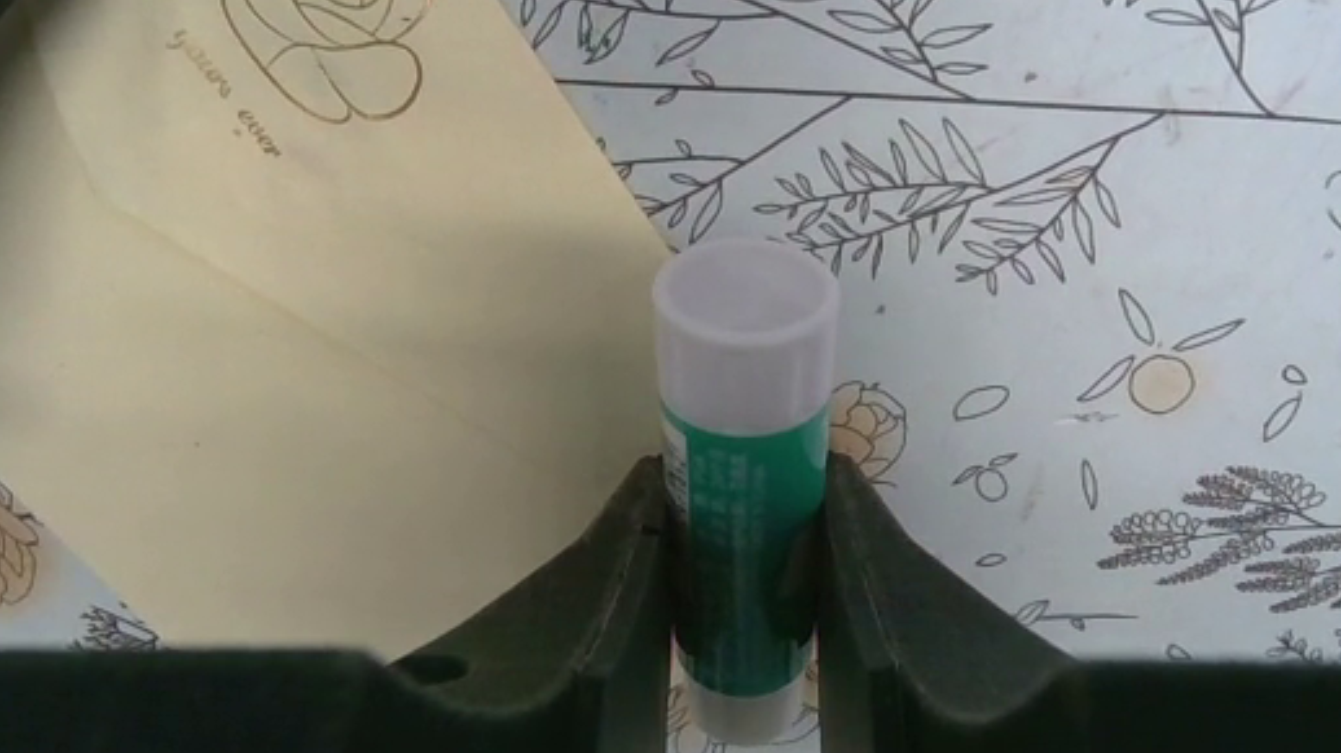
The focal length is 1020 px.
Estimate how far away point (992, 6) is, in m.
0.126
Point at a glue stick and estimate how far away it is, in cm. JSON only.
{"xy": [744, 306], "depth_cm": 10.3}
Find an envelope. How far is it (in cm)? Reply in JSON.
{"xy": [288, 260], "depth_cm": 14.2}
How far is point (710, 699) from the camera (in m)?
0.134
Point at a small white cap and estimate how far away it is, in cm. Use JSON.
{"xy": [739, 720], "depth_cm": 13.6}
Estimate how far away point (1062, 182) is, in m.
0.134
